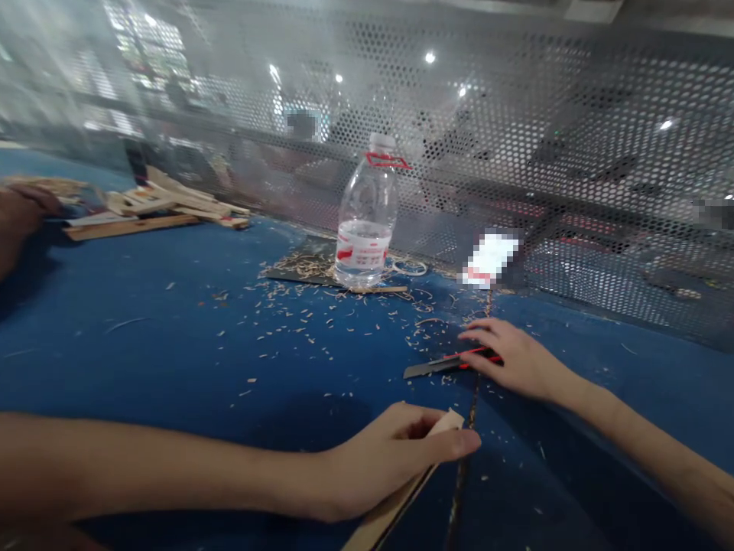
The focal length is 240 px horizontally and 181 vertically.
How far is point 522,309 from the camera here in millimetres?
459

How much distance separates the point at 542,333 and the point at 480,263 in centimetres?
21.8

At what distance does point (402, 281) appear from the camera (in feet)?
1.652

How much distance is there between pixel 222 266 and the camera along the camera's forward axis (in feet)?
1.696

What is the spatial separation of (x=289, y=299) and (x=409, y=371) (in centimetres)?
25.1

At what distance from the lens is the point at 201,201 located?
0.738 metres

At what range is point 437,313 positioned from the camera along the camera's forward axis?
420mm

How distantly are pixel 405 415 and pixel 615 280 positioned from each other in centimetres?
93.5

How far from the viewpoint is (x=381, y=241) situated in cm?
40.1

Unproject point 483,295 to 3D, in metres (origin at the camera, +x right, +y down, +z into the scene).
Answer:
(0.255, 0.059, 0.491)

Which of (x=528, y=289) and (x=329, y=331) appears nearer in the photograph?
(x=329, y=331)

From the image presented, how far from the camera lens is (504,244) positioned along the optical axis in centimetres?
47.7

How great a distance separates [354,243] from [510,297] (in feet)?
1.248

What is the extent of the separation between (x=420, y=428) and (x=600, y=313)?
590mm

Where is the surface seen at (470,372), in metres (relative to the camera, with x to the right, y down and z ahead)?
(0.145, 0.180, 0.312)

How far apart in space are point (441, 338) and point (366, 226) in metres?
0.296

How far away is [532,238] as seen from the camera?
434 mm

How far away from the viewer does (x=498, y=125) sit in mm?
2085

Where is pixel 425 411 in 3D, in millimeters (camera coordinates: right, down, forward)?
(53, 161, 204)
